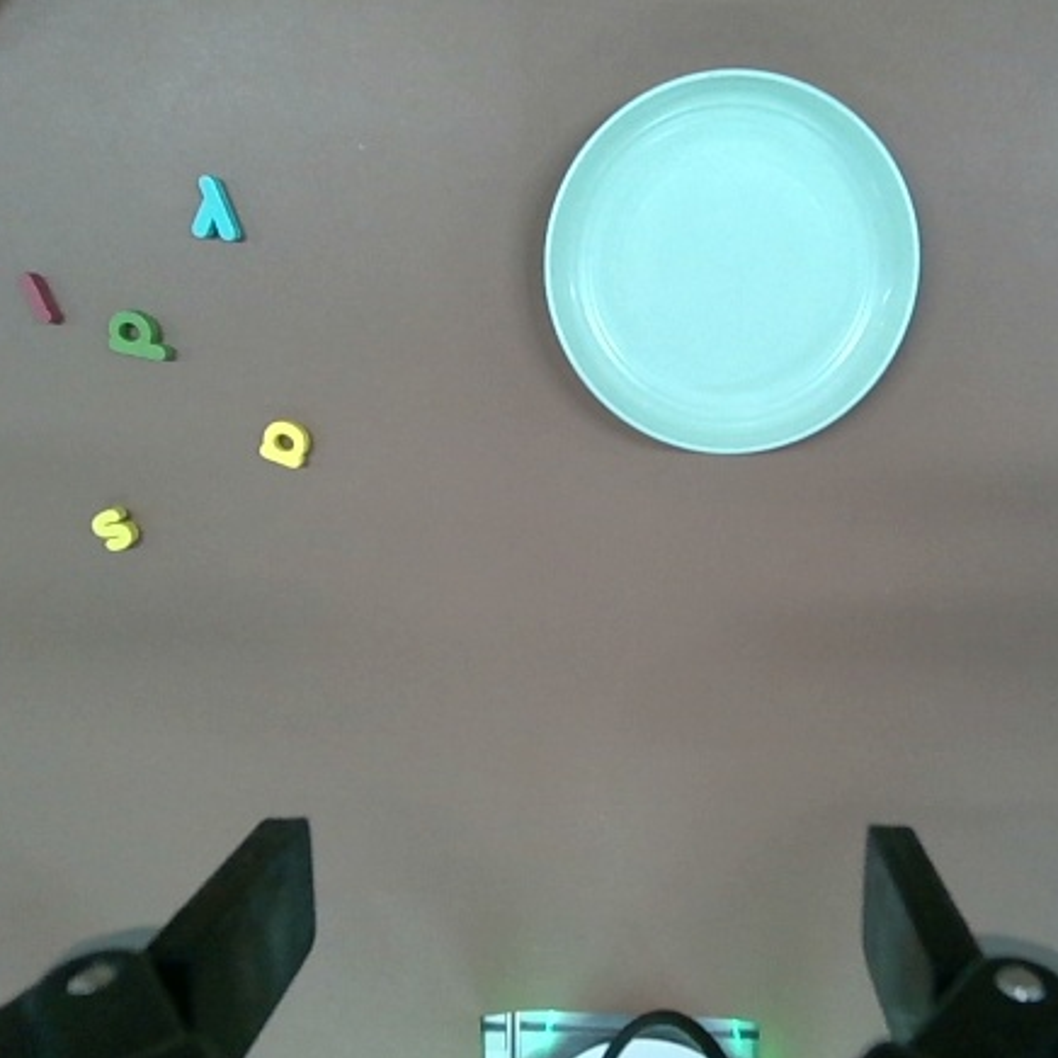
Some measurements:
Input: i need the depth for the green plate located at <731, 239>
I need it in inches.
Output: Approx. 20.2 inches.
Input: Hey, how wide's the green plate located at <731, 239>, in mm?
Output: Approx. 197 millimetres.
